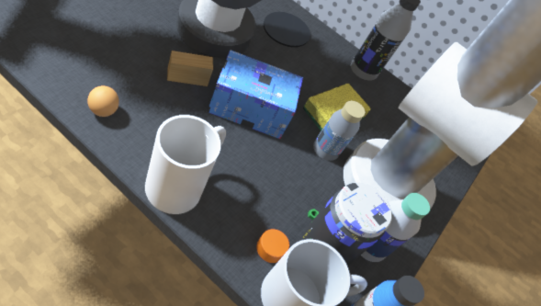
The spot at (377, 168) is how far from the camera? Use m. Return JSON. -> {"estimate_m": 0.724}
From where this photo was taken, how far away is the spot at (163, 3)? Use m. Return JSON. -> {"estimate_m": 0.860}
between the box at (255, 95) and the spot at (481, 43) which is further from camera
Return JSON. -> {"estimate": "box at (255, 95)"}
